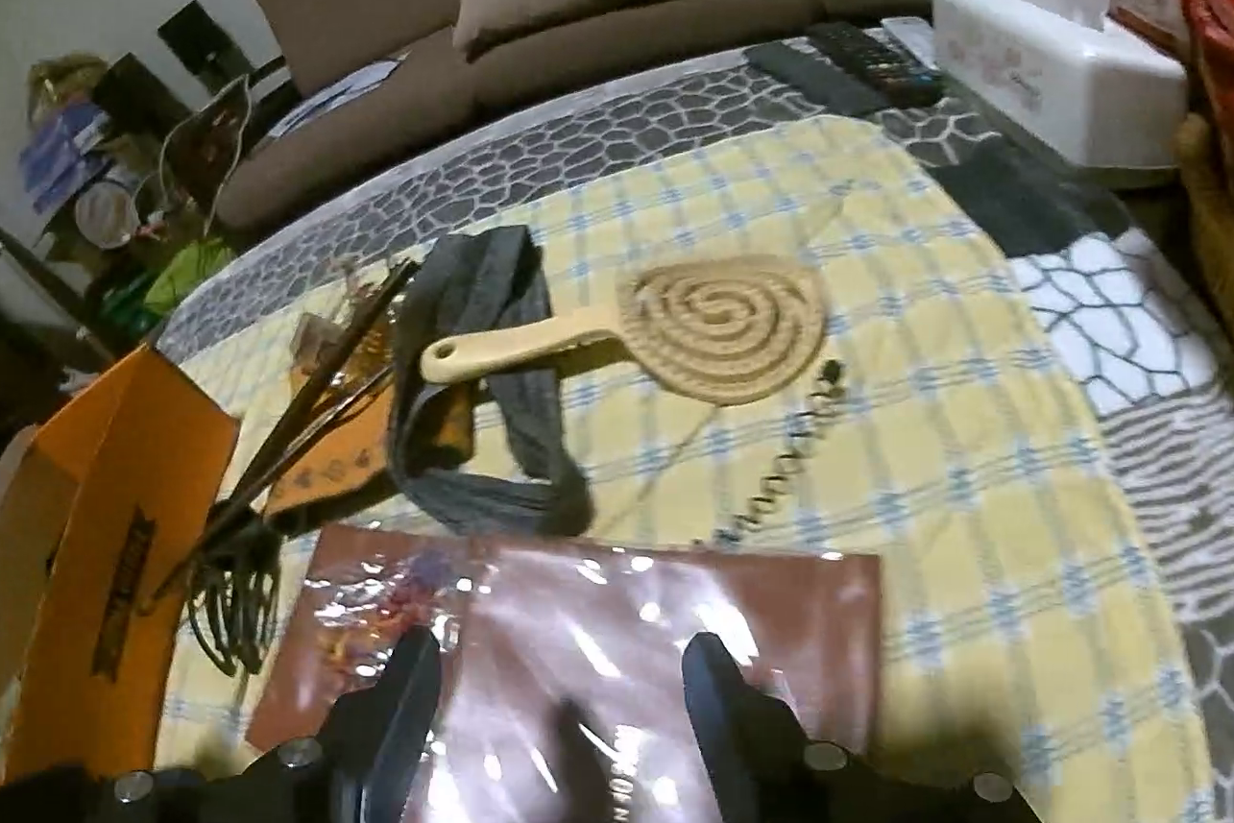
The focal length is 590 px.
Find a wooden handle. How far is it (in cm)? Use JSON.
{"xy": [460, 357], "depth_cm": 26.0}
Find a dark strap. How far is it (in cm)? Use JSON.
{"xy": [476, 283], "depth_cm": 29.3}
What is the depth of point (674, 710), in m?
0.168
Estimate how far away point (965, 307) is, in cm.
20.1
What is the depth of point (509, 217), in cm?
37.4
